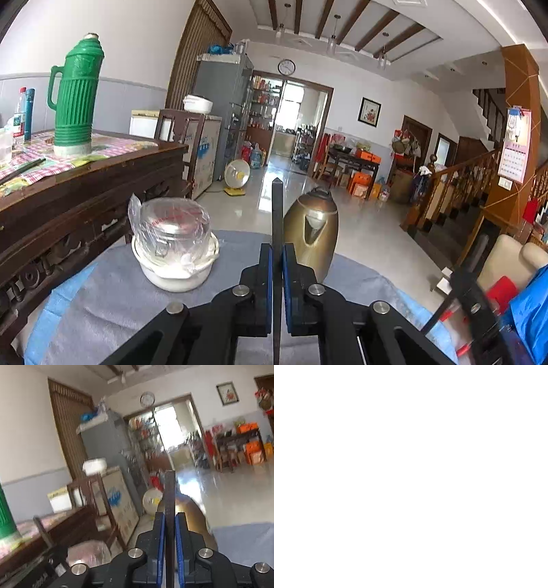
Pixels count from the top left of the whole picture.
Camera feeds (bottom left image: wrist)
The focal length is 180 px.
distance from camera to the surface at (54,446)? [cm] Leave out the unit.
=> 231.3
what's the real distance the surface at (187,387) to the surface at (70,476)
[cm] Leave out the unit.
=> 345.7
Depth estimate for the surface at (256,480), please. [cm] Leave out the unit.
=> 248.6
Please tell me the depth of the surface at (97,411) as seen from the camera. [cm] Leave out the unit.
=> 292.0
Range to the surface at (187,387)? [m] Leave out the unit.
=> 4.064
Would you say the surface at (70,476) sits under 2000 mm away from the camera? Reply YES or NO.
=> NO
